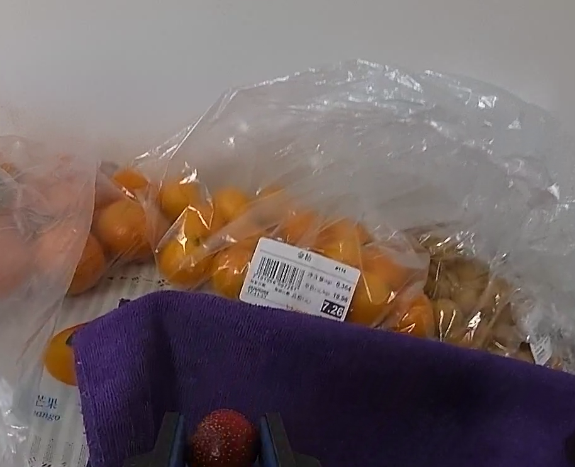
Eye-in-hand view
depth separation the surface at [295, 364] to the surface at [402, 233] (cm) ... 8.3
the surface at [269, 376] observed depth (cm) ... 15.8
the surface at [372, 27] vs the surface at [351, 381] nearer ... surface at [351, 381]
